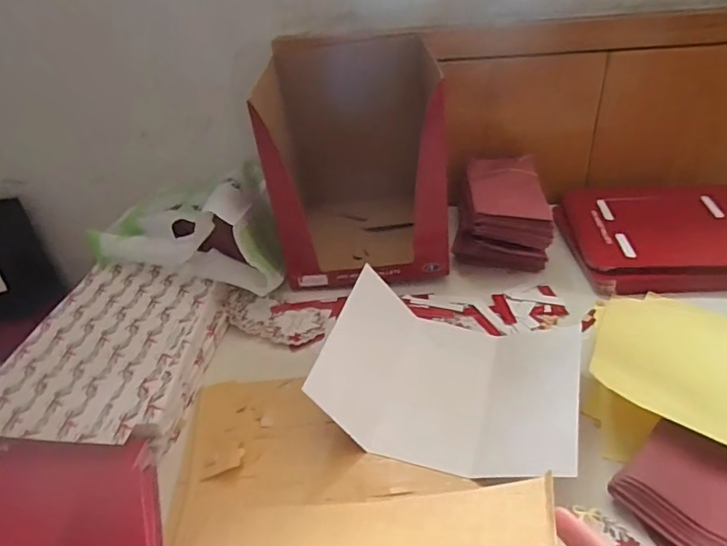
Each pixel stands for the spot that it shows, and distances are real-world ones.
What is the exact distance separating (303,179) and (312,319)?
30.4 cm

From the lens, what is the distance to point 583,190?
81.1 cm

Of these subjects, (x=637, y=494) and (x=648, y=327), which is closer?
(x=637, y=494)

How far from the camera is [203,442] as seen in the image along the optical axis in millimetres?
471

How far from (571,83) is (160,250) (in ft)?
1.965

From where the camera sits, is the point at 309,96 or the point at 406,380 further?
the point at 309,96

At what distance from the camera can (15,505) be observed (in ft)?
1.335

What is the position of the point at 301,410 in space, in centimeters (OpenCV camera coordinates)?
(-6.0, 13.2, 50.4)

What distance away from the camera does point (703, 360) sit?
53.6 centimetres

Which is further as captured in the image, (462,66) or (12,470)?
(462,66)

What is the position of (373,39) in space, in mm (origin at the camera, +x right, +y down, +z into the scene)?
(13, -326, 732)

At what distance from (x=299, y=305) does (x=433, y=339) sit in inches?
7.39

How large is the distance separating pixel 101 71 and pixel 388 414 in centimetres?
72.2

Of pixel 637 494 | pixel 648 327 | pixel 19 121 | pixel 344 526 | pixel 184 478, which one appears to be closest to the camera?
pixel 344 526

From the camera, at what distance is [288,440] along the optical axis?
1.555 feet

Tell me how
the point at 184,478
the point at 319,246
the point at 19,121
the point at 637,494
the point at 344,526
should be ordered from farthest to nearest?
the point at 19,121 → the point at 319,246 → the point at 184,478 → the point at 637,494 → the point at 344,526

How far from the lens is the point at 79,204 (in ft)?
3.087

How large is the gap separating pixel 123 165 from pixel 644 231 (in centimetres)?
83.6

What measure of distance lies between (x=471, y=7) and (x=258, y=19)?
0.300 m

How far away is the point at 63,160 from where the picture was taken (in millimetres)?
912

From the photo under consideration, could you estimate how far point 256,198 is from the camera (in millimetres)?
710

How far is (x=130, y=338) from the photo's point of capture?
1.781ft

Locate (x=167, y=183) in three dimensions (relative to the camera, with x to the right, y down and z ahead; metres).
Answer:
(-0.342, -0.155, 0.907)
